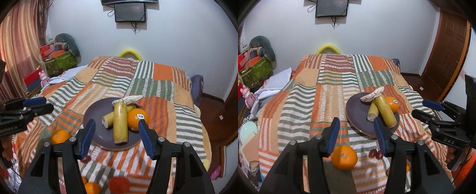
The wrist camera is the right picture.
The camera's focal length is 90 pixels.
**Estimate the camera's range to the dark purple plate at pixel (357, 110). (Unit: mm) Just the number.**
303

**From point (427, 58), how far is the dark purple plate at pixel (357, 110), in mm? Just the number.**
2206

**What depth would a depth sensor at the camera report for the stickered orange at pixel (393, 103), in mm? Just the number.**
291

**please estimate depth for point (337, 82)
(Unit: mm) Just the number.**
416

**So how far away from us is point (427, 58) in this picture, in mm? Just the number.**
1512

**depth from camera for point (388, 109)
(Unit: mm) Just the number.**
260

